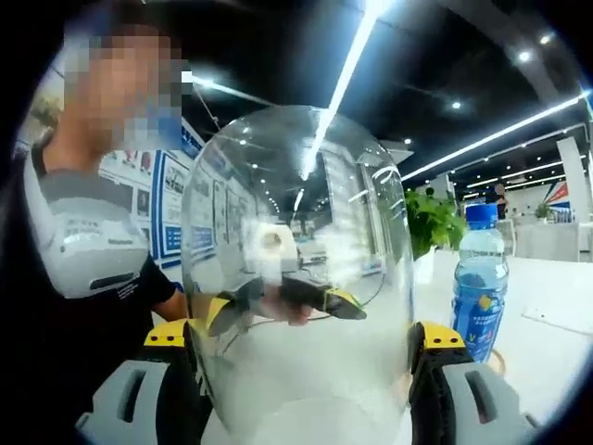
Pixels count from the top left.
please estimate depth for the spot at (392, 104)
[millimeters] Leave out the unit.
2331
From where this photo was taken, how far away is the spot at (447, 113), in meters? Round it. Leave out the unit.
2.14
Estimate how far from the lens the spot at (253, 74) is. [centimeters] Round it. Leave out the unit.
187
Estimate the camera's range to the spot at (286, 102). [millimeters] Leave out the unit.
2461
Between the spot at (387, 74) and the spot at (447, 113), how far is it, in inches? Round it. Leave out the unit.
51
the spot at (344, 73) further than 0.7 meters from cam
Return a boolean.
True
